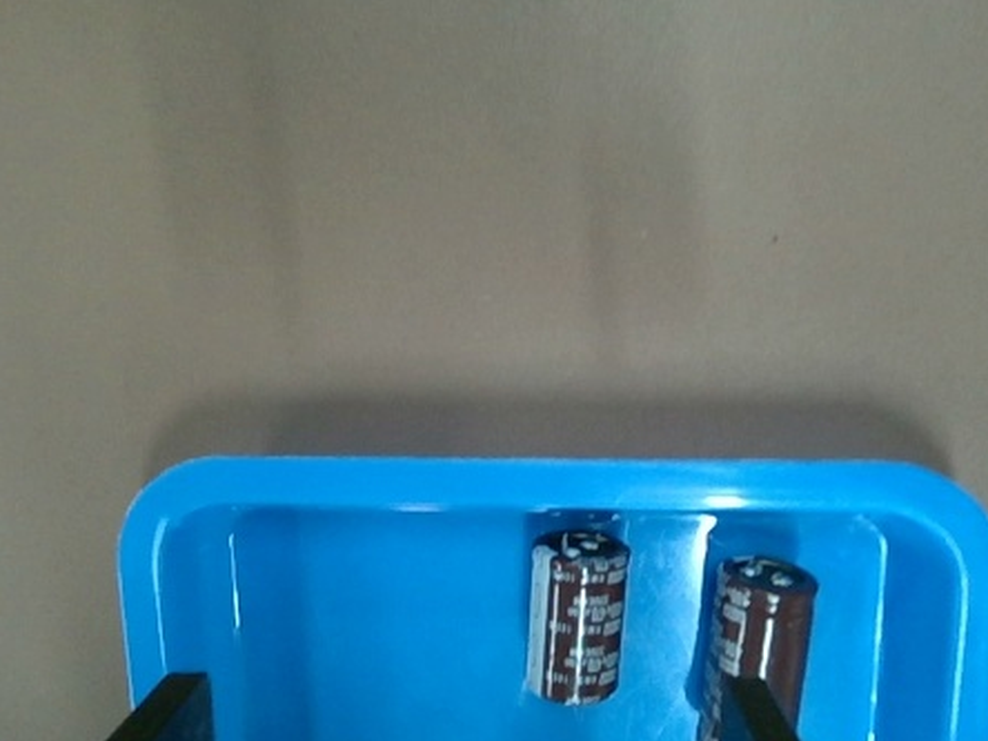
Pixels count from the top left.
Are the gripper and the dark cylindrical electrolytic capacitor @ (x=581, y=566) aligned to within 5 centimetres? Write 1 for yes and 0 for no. 1
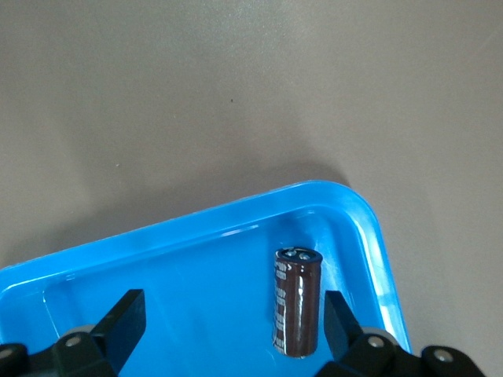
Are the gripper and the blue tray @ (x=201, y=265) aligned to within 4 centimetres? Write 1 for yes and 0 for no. 1
